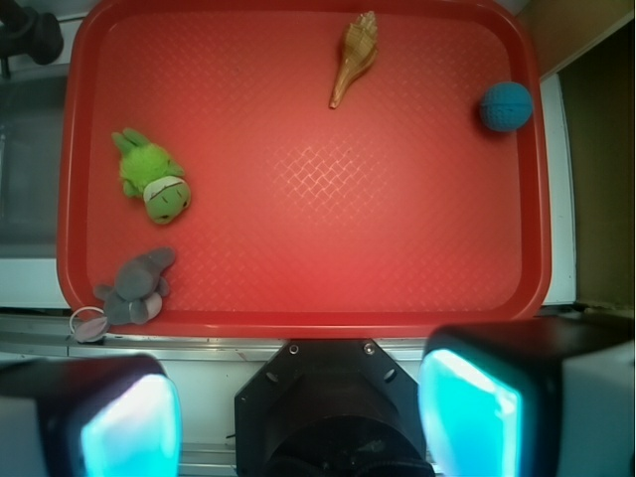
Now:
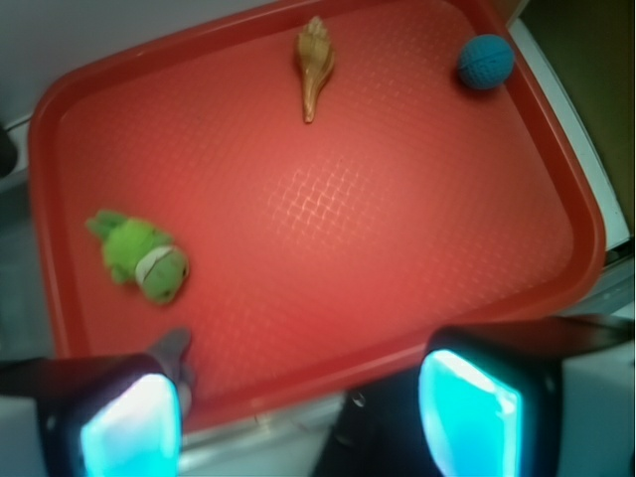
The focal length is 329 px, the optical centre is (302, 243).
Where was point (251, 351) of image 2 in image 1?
[221, 286]
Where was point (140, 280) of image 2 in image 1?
[146, 199]
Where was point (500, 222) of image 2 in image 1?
[462, 249]
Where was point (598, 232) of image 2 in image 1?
[542, 286]
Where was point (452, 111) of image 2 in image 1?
[460, 140]
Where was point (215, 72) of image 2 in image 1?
[265, 30]
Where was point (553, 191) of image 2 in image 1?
[518, 239]
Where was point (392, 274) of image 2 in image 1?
[356, 262]
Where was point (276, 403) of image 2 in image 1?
[228, 333]
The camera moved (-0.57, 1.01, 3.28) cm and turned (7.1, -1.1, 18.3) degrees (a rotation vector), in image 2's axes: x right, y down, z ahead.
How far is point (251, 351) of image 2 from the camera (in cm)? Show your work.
Same point in image 1: (221, 286)
Lens distortion: small
With the camera's turn undone = (221, 286) rotated by (-7.1, 1.1, -18.3) degrees = (250, 351)
Parallax in x = 250 - 251 = -1 px, too small to triangulate
Estimated depth ~ 22.5 cm
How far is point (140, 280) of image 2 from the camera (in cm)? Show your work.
Same point in image 1: (146, 199)
Lens distortion: small
With the camera's turn undone = (146, 199) rotated by (-7.1, 1.1, -18.3) degrees = (154, 289)
Parallax in x = 154 - 140 = 14 px
Pixels from centre = 154 - 302 = -148 px
Depth = (focal length * move right - pixels from centre * move ahead) / parallax = (329 * (-0.57) - (-148) * 3.28) / 14 = (-187.53 - (-485.44)) / 14 = 297.91 / 14 = 21.3 cm
